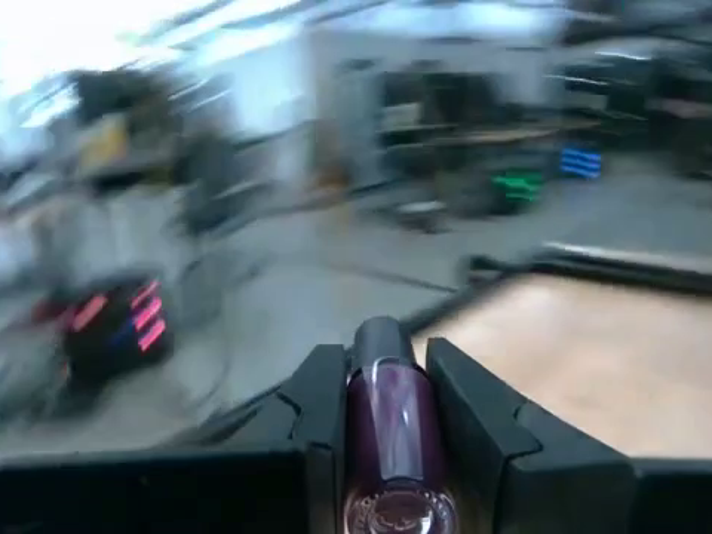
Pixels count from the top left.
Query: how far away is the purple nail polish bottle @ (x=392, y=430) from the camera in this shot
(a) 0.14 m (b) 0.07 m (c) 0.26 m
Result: b
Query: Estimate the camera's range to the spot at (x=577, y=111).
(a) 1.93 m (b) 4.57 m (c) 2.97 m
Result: b
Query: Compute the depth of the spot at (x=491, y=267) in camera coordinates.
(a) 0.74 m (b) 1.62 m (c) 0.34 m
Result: a
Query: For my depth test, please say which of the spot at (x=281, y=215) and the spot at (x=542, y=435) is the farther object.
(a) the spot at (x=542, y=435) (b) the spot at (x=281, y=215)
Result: b
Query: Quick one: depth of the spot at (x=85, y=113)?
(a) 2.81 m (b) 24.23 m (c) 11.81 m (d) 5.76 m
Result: a
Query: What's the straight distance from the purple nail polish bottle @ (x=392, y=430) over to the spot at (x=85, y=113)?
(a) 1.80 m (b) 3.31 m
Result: b
